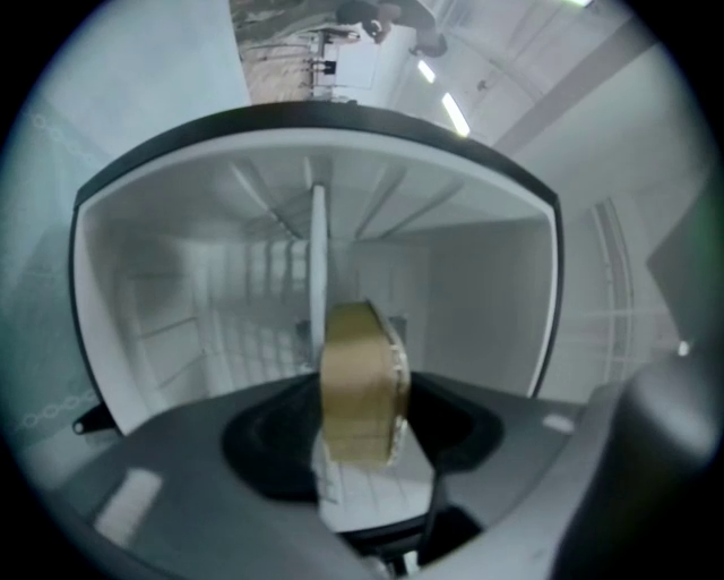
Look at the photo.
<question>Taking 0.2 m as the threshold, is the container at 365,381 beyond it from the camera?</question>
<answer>no</answer>
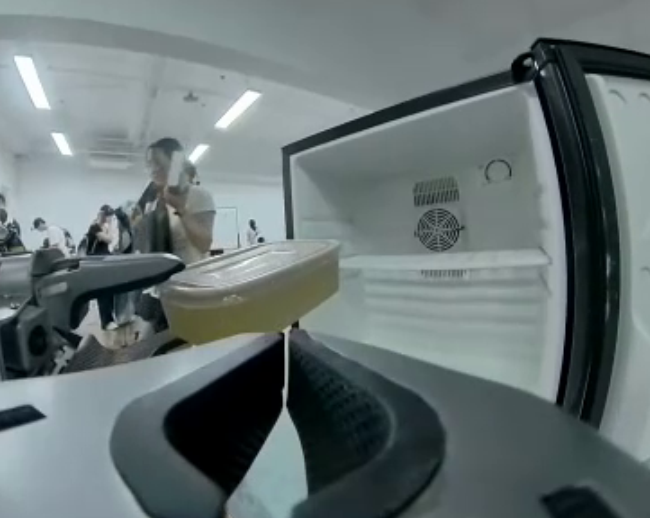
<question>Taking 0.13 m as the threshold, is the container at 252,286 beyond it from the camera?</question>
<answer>yes</answer>
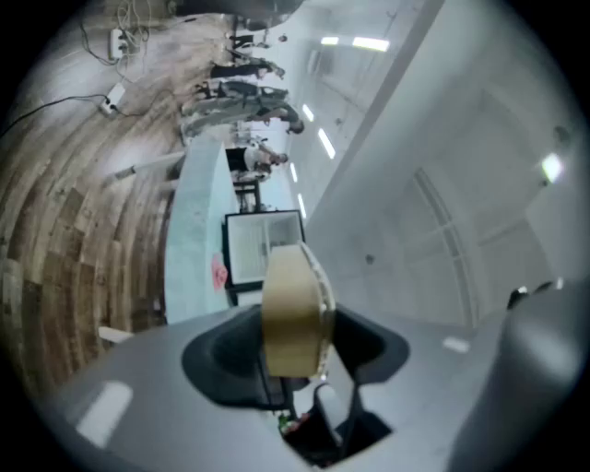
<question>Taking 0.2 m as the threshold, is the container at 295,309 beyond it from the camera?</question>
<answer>no</answer>
